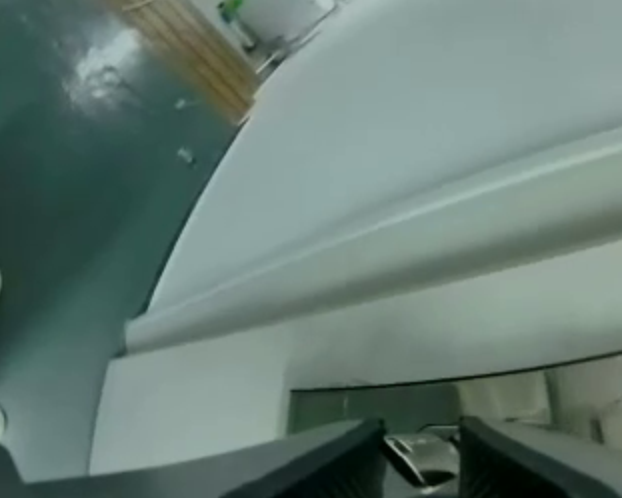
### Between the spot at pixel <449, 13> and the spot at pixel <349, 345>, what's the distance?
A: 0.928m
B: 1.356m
A

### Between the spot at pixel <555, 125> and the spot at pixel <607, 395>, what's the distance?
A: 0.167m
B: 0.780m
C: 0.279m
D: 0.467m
C

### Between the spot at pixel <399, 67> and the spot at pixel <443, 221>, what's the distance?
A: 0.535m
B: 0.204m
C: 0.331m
A

